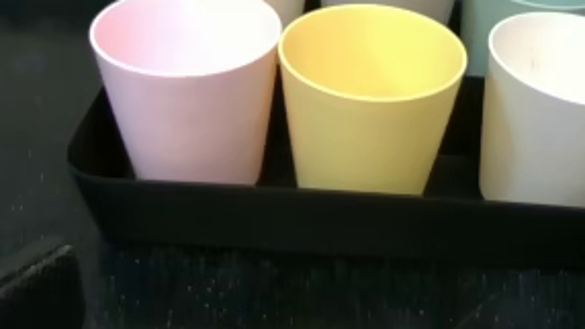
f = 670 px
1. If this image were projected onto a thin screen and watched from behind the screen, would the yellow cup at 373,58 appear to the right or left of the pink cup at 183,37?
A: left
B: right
A
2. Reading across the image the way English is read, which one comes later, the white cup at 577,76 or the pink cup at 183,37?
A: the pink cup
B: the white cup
B
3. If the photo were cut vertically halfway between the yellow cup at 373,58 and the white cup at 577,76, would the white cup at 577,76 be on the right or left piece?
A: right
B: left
A
